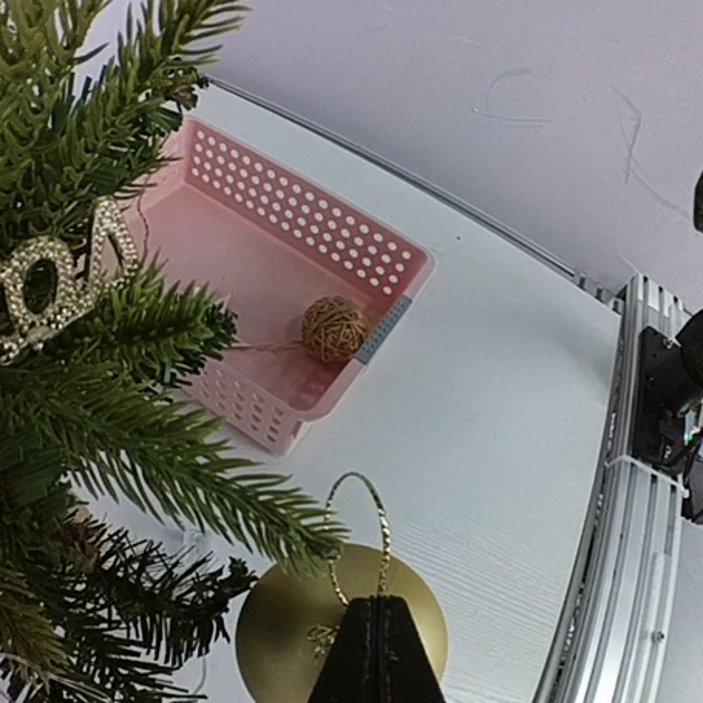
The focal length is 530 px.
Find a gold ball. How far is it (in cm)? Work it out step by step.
Pixel: (336, 325)
Opposite edges: (334, 297), (334, 362)
Span in pixels = 362 − 297 = 65 px
Actual span ≈ 5.3 cm
Distance = focal length × actual span ÷ span in pixels = 530 × 5.3 ÷ 65 = 43.2 cm
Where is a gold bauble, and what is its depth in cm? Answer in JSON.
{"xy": [280, 666], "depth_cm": 10.5}
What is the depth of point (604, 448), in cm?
50.3
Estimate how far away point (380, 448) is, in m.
0.425
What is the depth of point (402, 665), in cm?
6.8
